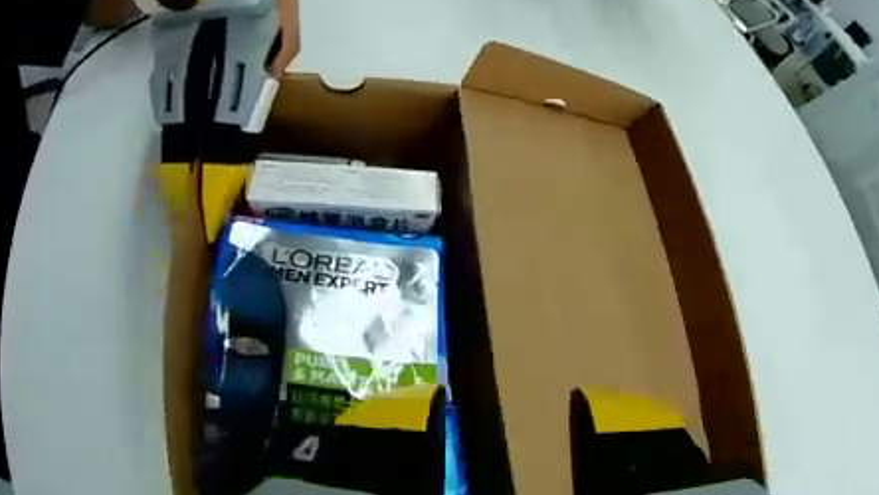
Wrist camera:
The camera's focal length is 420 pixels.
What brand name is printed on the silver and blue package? The package is marked with the name L'Oreal Men Expert.
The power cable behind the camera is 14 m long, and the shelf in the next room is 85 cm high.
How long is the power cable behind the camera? The power cable behind the camera is 14 m long.
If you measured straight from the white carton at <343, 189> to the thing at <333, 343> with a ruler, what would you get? About 9.1 cm.
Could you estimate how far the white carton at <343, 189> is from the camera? About 23.6 cm.
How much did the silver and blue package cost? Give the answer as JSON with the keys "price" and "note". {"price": null, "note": "The price can't be told from the photo."}
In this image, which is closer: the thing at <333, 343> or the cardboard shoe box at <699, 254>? It's the thing at <333, 343>.
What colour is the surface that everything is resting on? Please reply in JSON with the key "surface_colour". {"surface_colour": "white"}
